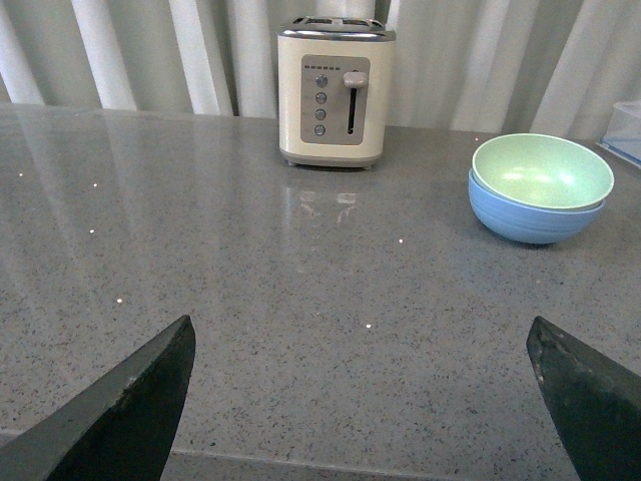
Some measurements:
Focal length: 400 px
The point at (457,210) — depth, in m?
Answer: 0.492 metres
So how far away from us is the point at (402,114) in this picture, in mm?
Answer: 773 millimetres
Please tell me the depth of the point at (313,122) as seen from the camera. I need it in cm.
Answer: 53.6 centimetres
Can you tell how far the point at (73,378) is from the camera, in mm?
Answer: 259 millimetres
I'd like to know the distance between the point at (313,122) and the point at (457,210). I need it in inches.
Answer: 8.6 inches
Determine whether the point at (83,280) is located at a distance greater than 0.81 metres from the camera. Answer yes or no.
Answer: No
